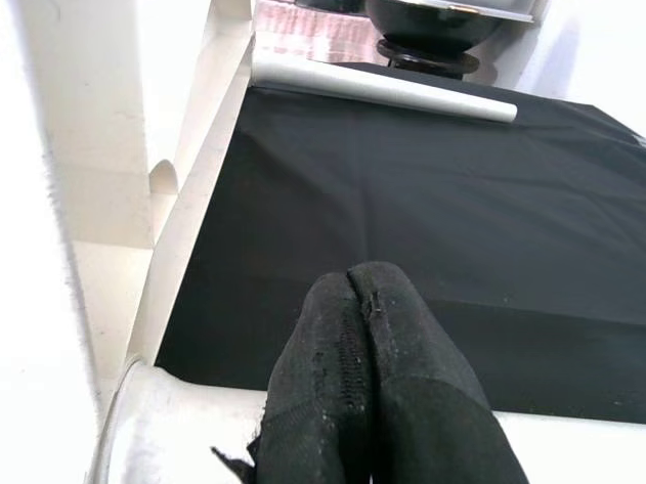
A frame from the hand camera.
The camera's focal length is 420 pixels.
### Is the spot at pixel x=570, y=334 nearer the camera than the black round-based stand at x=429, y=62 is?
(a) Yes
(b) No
a

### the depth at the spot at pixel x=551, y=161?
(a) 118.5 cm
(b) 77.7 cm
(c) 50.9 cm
c

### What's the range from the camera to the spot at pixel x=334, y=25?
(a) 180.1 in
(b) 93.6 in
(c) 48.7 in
c

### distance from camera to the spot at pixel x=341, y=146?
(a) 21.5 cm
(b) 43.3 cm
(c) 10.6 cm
b

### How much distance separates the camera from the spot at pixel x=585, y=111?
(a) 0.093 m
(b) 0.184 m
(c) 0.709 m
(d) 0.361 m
c

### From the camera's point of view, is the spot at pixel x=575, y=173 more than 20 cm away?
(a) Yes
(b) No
a

